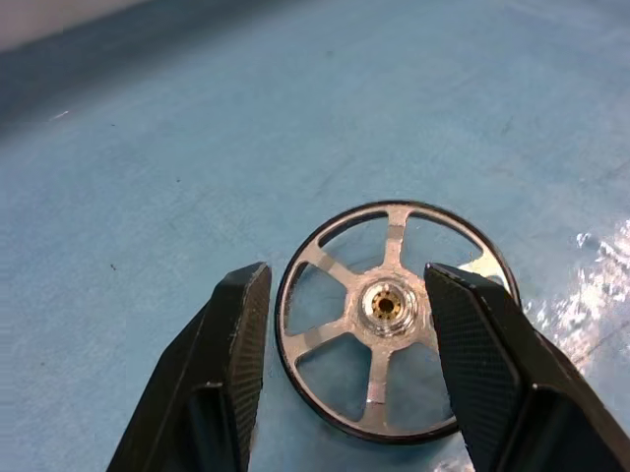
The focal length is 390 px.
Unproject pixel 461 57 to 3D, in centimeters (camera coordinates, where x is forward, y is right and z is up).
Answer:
(26.7, 10.0, 12.8)

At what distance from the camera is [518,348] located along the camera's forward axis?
0.07 m

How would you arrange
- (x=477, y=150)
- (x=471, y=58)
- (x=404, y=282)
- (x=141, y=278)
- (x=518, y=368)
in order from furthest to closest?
(x=471, y=58)
(x=477, y=150)
(x=141, y=278)
(x=404, y=282)
(x=518, y=368)

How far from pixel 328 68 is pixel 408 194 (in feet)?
0.43

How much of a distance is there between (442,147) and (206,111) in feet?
0.50

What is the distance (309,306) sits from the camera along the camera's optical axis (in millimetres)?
160

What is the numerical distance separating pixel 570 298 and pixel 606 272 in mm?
22

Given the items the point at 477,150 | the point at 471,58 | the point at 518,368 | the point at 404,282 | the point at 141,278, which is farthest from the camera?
the point at 471,58

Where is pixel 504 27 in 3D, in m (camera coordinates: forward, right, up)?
(0.286, 0.140, 0.161)

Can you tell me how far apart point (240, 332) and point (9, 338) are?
163 mm

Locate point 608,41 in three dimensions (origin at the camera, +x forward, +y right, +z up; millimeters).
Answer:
(264, 201, 138)

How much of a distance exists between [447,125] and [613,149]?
8.7 cm

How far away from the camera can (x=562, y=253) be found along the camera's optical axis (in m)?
0.17

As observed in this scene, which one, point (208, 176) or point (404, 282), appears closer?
point (404, 282)

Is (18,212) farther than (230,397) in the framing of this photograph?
Yes

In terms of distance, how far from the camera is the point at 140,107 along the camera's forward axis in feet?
0.88

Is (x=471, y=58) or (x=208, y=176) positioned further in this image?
(x=471, y=58)

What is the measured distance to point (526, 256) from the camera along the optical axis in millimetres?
170

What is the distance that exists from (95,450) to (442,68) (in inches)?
11.17

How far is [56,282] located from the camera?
0.19 m

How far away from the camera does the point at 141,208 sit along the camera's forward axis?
0.21m

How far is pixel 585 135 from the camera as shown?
0.696ft

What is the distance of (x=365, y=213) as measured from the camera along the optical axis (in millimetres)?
142
